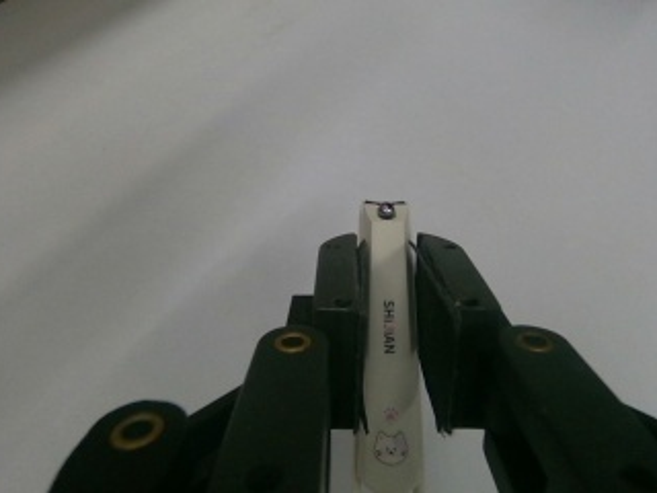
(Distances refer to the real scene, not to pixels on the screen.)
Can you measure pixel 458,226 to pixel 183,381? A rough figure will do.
0.11 m
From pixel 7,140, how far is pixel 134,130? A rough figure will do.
0.04 m
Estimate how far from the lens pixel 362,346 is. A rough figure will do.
0.08 m
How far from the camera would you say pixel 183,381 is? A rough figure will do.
0.13 m
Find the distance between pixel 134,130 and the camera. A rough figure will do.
0.17 m
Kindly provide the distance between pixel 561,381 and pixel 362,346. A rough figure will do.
0.03 m
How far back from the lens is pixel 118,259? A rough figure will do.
0.15 m
